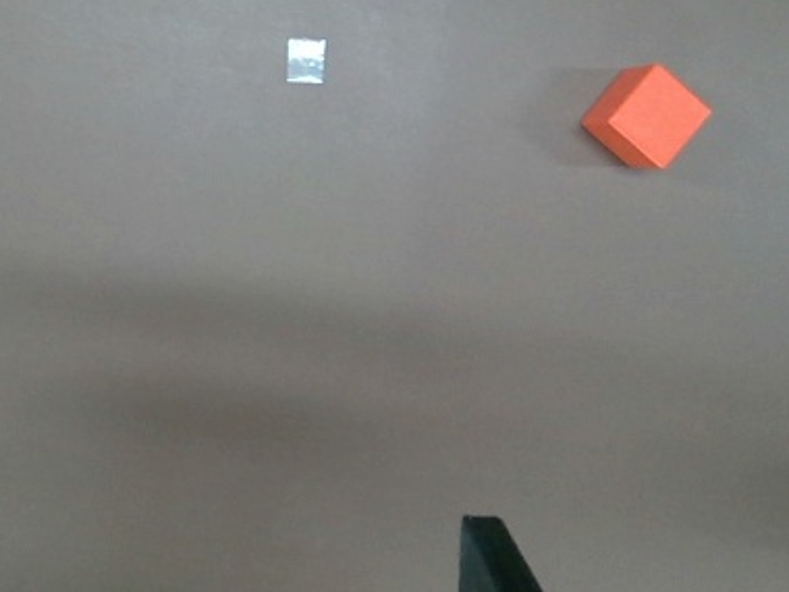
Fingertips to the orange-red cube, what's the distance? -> 0.446 meters from the fingertips.
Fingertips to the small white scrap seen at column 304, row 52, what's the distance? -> 0.429 meters from the fingertips.
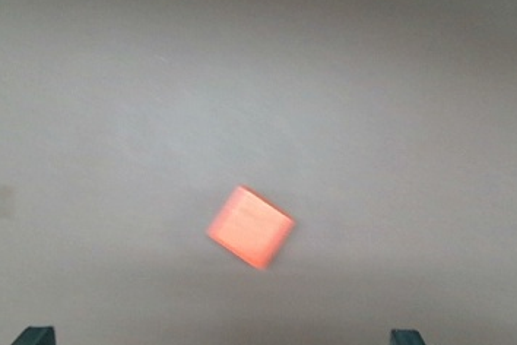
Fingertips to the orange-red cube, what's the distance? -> 0.300 meters from the fingertips.
